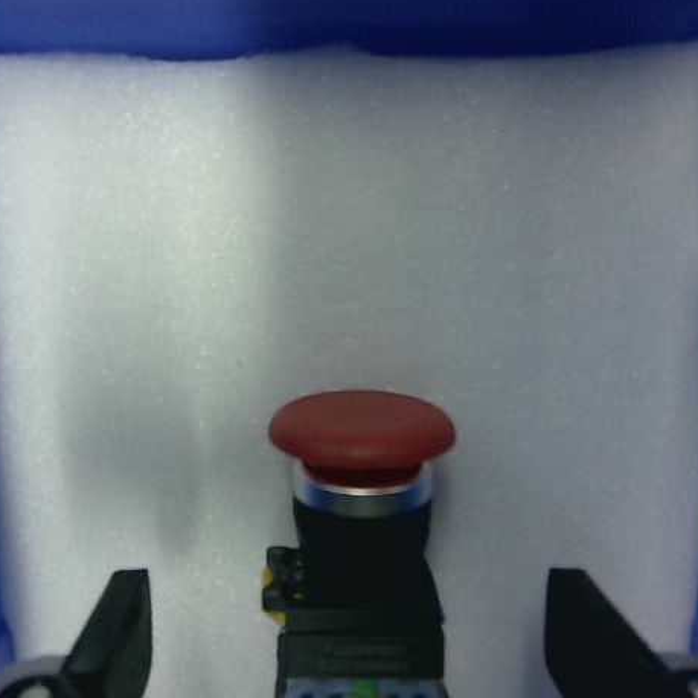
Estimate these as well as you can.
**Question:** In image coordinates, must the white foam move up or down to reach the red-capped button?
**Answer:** down

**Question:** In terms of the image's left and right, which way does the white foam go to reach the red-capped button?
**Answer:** right

